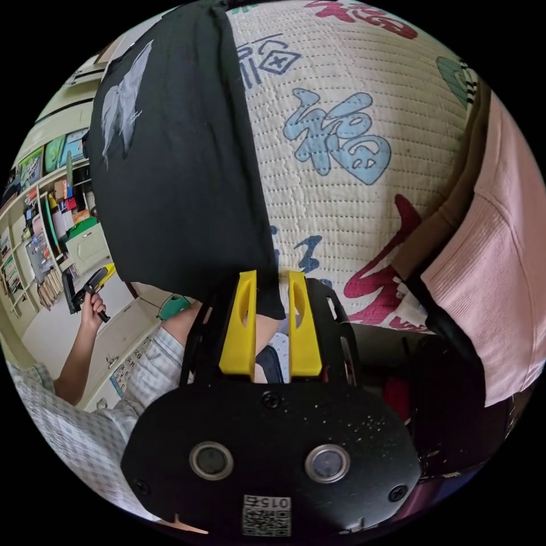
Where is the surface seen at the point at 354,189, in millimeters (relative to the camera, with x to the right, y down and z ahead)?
(82, -92, 139)

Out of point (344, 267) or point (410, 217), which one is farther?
point (344, 267)

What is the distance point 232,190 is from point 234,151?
0.052 metres

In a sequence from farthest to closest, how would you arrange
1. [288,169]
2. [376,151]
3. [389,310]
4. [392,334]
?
[392,334] → [389,310] → [288,169] → [376,151]

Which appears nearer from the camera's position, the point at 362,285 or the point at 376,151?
the point at 376,151

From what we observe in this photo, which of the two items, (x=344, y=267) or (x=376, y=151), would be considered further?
(x=344, y=267)

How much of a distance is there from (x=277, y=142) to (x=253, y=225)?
109 millimetres

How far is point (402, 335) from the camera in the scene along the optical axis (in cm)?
100.1

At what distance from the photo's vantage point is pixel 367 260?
0.177 m

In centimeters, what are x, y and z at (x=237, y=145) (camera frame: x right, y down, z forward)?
(-4.6, -16.2, 15.2)

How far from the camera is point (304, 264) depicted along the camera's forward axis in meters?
0.212

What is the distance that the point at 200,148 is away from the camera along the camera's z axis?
0.514ft

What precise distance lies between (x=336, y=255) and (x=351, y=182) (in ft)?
0.284

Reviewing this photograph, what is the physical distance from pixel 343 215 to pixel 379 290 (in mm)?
113

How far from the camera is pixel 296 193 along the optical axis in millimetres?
168

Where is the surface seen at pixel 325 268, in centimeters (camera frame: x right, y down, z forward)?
(6.6, -1.3, 20.5)

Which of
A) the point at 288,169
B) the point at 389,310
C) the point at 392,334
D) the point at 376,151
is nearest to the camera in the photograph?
the point at 376,151

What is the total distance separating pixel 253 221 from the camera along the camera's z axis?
0.681ft

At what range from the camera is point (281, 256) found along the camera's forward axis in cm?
22.2

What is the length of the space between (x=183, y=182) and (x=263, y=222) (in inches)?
5.16

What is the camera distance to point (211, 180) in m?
0.183

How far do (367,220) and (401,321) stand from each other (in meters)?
0.178

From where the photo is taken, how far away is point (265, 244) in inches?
8.65
